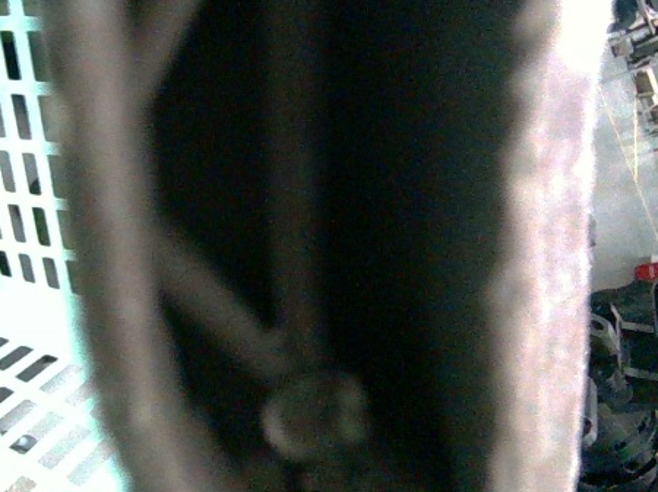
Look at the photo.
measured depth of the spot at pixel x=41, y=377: 270 millimeters
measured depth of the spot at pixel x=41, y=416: 246 millimeters
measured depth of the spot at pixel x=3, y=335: 297 millimeters
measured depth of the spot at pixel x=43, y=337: 295 millimeters
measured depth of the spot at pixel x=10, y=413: 249 millimeters
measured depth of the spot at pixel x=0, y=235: 289 millimeters
